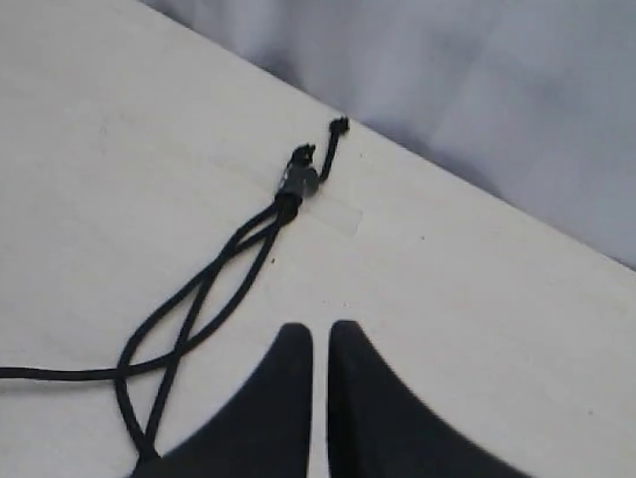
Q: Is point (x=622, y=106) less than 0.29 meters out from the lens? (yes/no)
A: No.
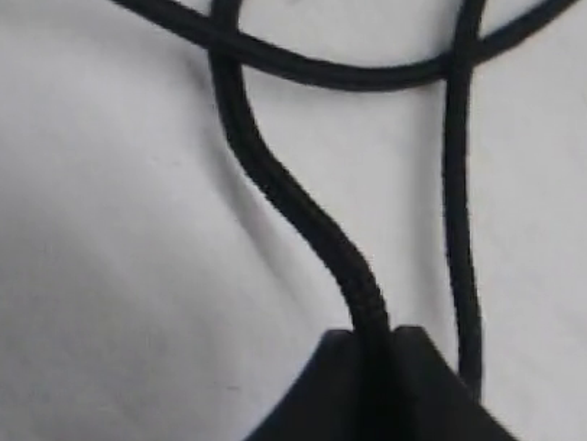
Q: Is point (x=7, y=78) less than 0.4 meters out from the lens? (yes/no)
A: Yes.
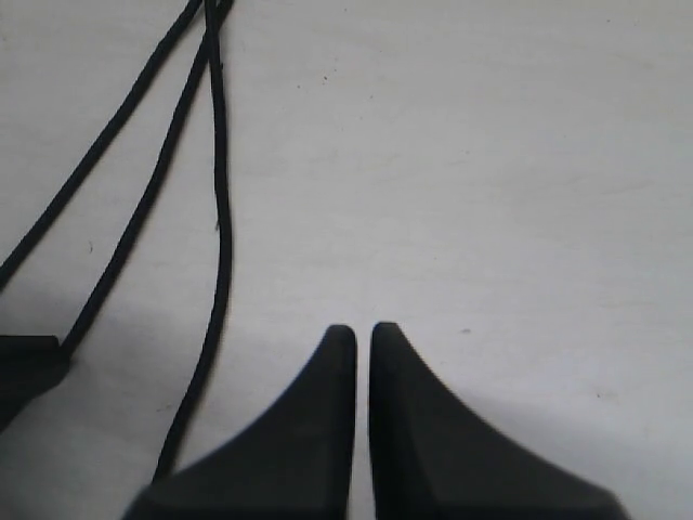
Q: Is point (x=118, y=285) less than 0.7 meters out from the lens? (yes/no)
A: Yes.
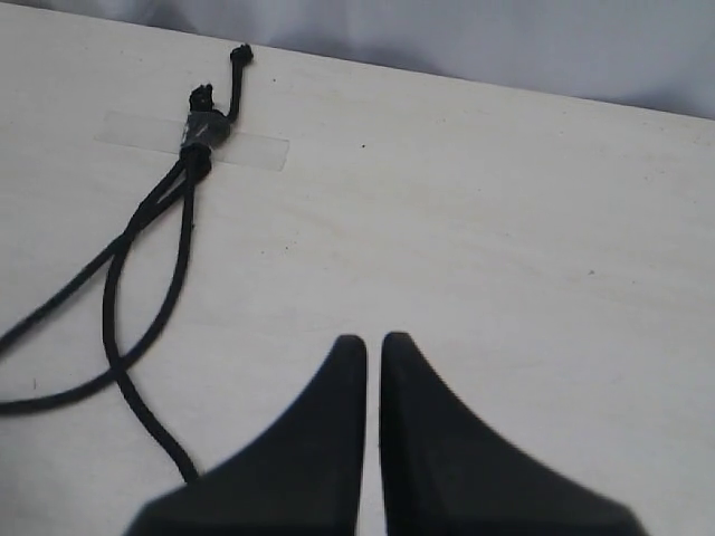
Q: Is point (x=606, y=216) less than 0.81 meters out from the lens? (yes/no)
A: Yes.
